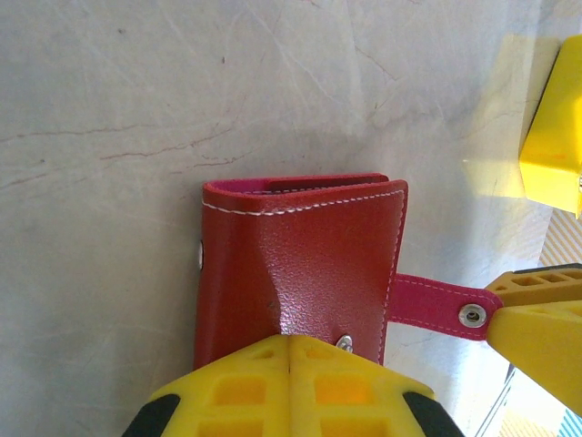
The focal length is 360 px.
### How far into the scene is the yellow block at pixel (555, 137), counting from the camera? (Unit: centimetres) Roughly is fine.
26 centimetres, roughly.

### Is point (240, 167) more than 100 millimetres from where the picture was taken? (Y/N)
N

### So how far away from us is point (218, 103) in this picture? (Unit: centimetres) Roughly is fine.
About 8 centimetres.

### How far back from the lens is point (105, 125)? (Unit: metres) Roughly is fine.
Roughly 0.06 metres.

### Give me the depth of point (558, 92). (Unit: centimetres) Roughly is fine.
It's about 27 centimetres away.

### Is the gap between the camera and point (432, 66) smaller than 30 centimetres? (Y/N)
Y

